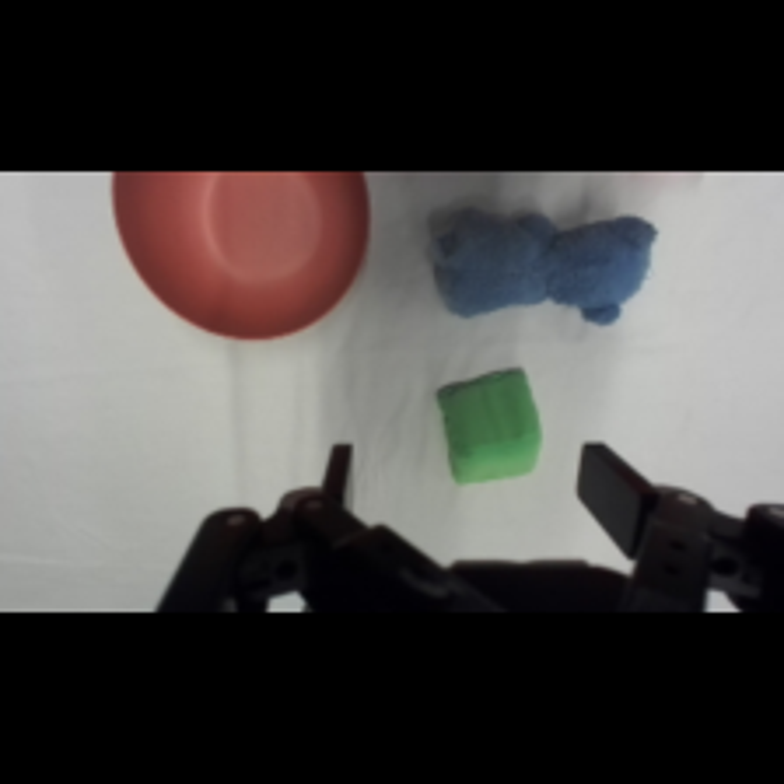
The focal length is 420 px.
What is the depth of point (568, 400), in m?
0.406
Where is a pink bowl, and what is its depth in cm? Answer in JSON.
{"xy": [243, 250], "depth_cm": 35.6}
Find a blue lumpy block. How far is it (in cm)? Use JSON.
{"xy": [544, 267], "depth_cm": 31.3}
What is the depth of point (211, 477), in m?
0.431
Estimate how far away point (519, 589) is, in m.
0.084
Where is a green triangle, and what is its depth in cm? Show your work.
Position in the image: (488, 428)
Edge pixels: (482, 374), (501, 477)
Span in the image = √((501 - 482)² + (477 - 374)²) = 105 px
Actual span ≈ 9.5 cm
Depth = focal length × actual span / span in the image = 420 × 9.5 / 105 = 38.0 cm
